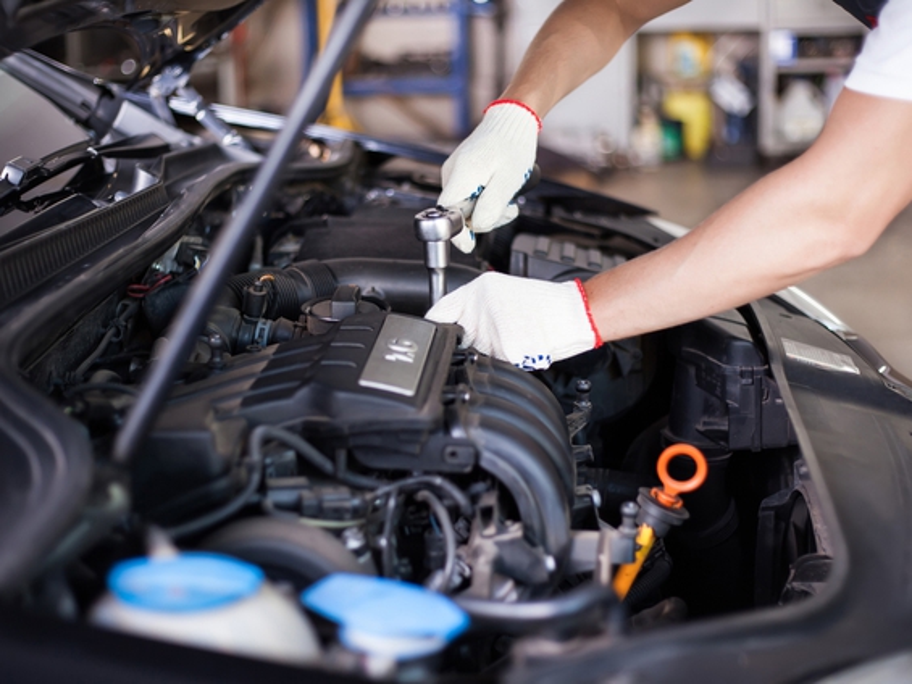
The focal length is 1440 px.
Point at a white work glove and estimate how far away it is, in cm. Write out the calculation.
Location: (522, 318)
Edges: (433, 307), (598, 331)
Size in the image = sqrt((598 - 433)**2 + (331 - 307)**2) = 167 px
Real size ~ 18.6 cm
Distance = focal length * real size / size in the image = 1440 * 18.6 / 167 = 160.4 cm
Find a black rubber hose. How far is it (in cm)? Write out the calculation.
Location: (344, 271)
Edges: (221, 297), (480, 275)
Size in the image = sqrt((480 - 221)**2 + (297 - 275)**2) = 260 px
Real size ~ 32.9 cm
Distance = focal length * real size / size in the image = 1440 * 32.9 / 260 = 182.2 cm
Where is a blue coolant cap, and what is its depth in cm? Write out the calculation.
Location: (386, 612)
Edges: (302, 594), (465, 628)
Size in the image = sqrt((465 - 302)**2 + (628 - 594)**2) = 167 px
Real size ~ 13.1 cm
Distance = focal length * real size / size in the image = 1440 * 13.1 / 167 = 113.0 cm
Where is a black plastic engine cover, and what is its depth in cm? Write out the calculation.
Location: (370, 418)
Edges: (163, 412), (564, 425)
Size in the image = sqrt((564 - 163)**2 + (425 - 412)**2) = 401 px
Real size ~ 37.6 cm
Distance = focal length * real size / size in the image = 1440 * 37.6 / 401 = 135.0 cm
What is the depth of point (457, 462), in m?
1.35
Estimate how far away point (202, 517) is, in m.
1.26
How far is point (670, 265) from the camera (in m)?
1.56
